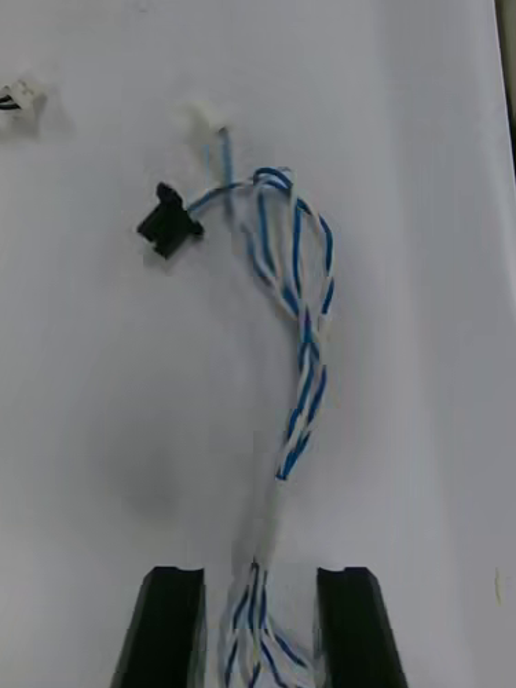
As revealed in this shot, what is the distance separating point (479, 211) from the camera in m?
0.116

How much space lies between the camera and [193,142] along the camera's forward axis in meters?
0.110

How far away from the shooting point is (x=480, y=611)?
0.132 m

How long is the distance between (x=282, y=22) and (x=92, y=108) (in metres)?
0.042

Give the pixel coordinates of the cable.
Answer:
(306, 333)

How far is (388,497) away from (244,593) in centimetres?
4.0

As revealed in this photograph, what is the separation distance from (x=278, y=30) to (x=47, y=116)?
5.0 cm

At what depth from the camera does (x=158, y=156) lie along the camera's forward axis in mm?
110

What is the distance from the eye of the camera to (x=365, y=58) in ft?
0.358

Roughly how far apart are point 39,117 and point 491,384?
113 mm

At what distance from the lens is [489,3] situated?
0.109 m

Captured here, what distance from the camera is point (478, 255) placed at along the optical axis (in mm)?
118

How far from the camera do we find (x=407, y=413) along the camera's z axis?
4.82 inches

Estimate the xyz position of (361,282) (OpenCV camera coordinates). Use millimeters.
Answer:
(22, -13, 117)

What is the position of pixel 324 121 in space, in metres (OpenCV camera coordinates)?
(0.014, -0.046, 0.111)
